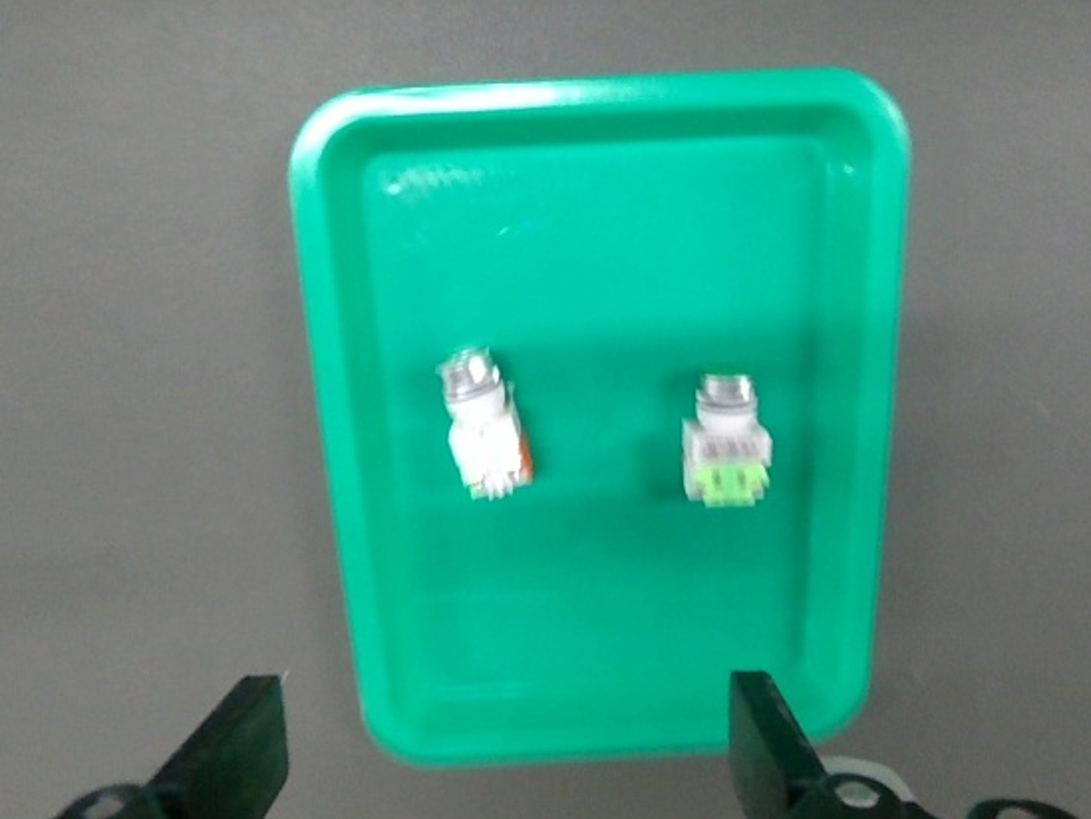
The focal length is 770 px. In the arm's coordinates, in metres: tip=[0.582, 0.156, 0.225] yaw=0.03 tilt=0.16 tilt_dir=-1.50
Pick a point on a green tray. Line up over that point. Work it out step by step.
Green tray: at (634, 235)
Going straight down, the gripper lands at: (532, 451)
Error right in the picture ≈ 0.051 m
Error up in the picture ≈ 0.101 m
Picture right, in the arm's axes = (cos(yaw), sin(yaw)) = (cos(0.03), sin(0.03)) = (1.000, 0.030)
Picture up, in the arm's axes = (-sin(yaw), cos(yaw)) = (-0.030, 1.000)
Move = error right × picture right + error up × picture up = 0.051 × (1.000, 0.030) + 0.101 × (-0.030, 1.000) = (0.048, 0.103) m
Goal = tip + move = (0.582, 0.156) + (0.048, 0.103) = (0.630, 0.259) m
Length of the move = √(0.048² + 0.103²) = 0.114 m
Lined up to begin with (within 0.02 m)? 0.114 ≥ 0.02, so no
